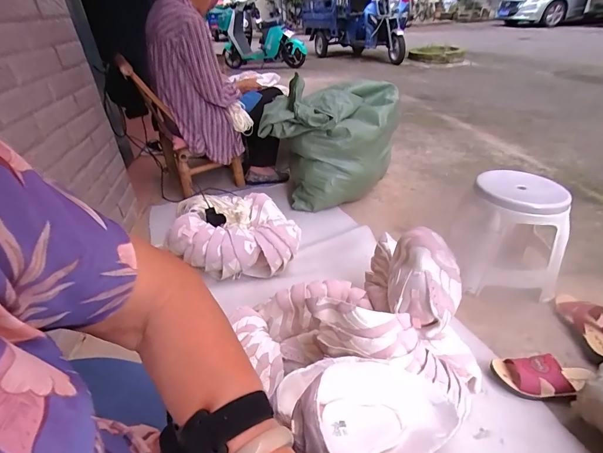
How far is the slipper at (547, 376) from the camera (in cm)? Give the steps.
Edge pixels: (501, 380), (592, 372)
Real span across the line of sight ~ 20.5 cm
Apparent span = sqrt((592 - 501)**2 + (380 - 372)**2) = 91 px
Focal length ~ 340 px
Depth = focal length * real span / apparent span = 340 * 20.5 / 91 = 76.6 cm
